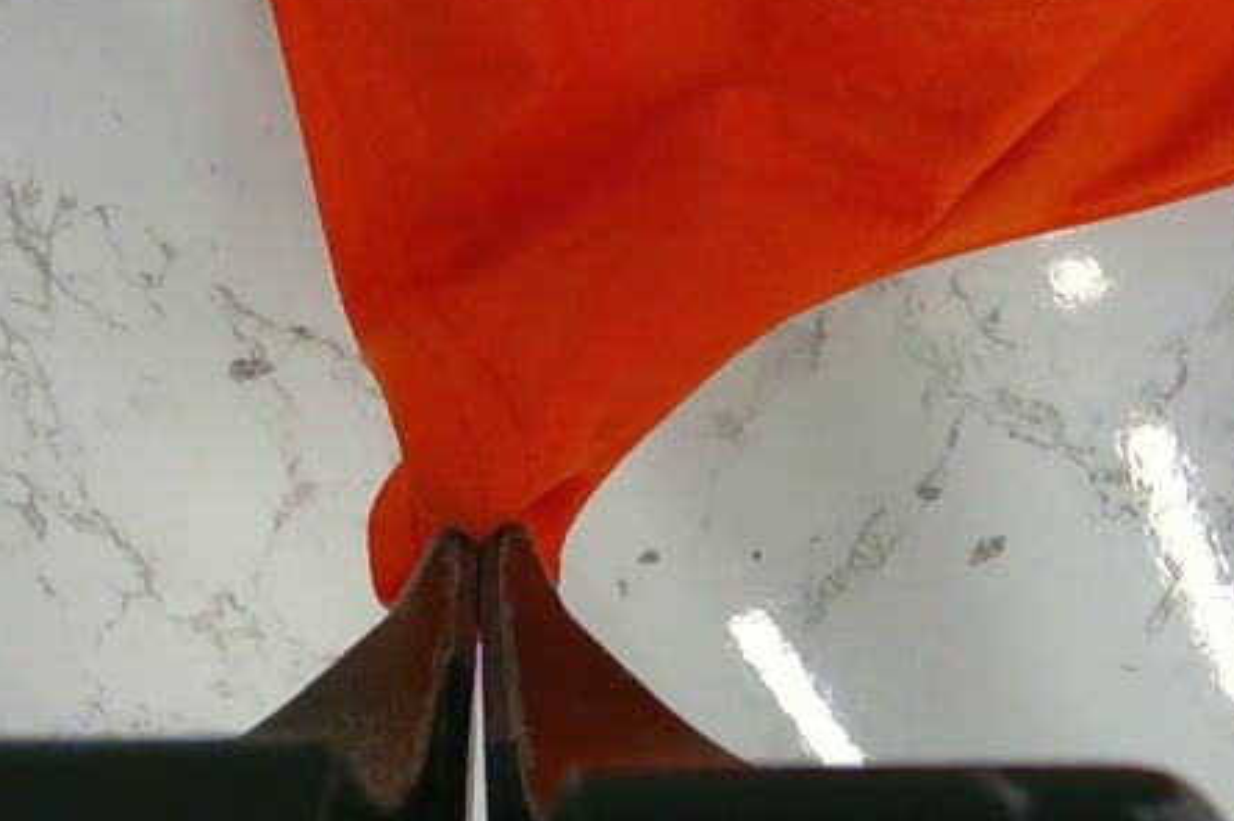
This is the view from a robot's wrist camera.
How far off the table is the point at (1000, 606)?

0.0 inches

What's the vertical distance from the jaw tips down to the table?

4.1 inches

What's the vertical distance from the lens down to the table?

9.0 inches

